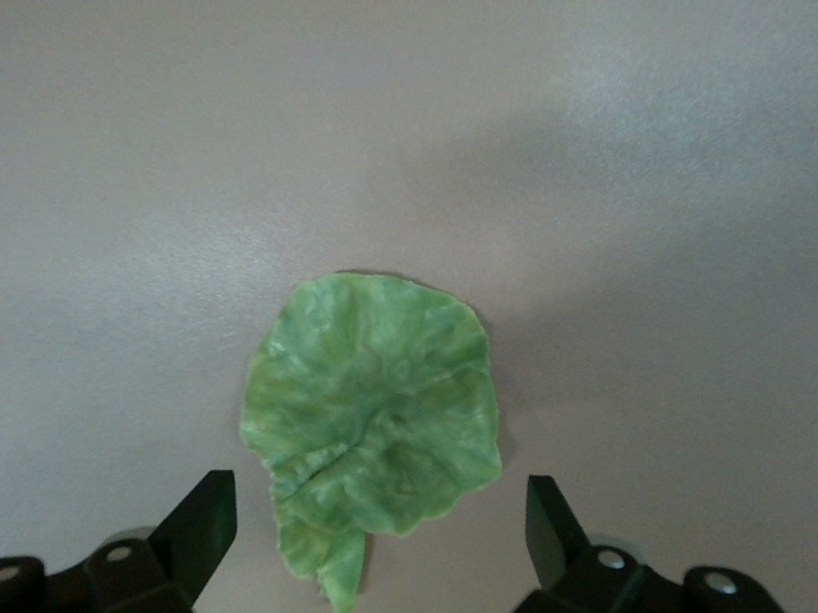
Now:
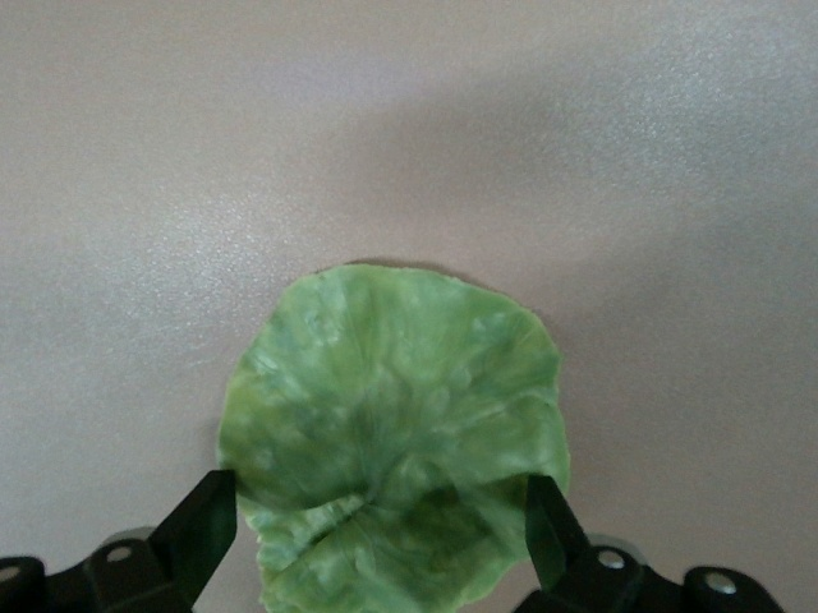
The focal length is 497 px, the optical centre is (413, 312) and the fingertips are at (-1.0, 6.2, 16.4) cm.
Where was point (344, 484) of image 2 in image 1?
[335, 432]
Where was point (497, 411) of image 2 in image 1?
[446, 378]
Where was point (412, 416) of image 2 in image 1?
[383, 382]
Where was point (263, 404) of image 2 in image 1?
[275, 377]
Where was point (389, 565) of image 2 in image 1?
[368, 487]
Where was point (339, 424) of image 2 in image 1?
[330, 389]
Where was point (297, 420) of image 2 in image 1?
[299, 387]
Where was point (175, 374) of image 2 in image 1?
[212, 355]
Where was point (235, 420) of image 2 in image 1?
[255, 389]
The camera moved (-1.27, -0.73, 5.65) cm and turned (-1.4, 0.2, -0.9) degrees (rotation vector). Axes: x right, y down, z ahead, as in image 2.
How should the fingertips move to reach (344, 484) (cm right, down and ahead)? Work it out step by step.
In image 1: (335, 432)
Lens distortion: small
Without the rotation = (335, 432) rotated by (1.4, -0.2, 0.9) degrees = (332, 418)
Parallax in y = 418 - 484 = -66 px
Pixels from centre = 418 - 312 = 106 px
Depth = (focal length * move down - pixels from centre * move ahead) / parallax = (497 * (-0.73) - 106 * 5.65) / (-66) = (-362.81 - 598.9) / (-66) = -961.71 / (-66) = 14.6 cm
Right of the camera = (x - centre x) * depth / focal length = (344 - 413) * 14.6 / 497 = -2.0 cm
Down from the camera = (y - centre y) * depth / focal length = (484 - 312) * 14.6 / 497 = 5.1 cm
From the fingertips = (right, down, depth) - fingertips = (-2.0, 5.1, 14.6) - (-1.0, 6.2, 16.4) = (-1.0, -1.1, -1.8) cm
Between the fingers? maybe
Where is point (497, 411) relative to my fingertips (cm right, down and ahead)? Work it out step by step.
In image 1: (446, 378)
Lens distortion: small
Without the rotation = (446, 378) rotated by (1.4, -0.2, 0.9) degrees = (443, 366)
Parallax in x = 443 - 497 = -54 px
Pixels from centre = 443 - 413 = 30 px
Depth = (focal length * move right - pixels from centre * move ahead) / parallax = (497 * (-1.27) - 30 * 5.65) / (-54) = (-631.19 - 169.5) / (-54) = -800.69 / (-54) = 14.8 cm
Right of the camera = (x - centre x) * depth / focal length = (497 - 413) * 14.8 / 497 = 2.5 cm
Down from the camera = (y - centre y) * depth / focal length = (411 - 312) * 14.8 / 497 = 2.9 cm
From the fingertips = (right, down, depth) - fingertips = (2.5, 2.9, 14.8) - (-1.0, 6.2, 16.4) = (3.5, -3.3, -1.6) cm
Between the fingers? no
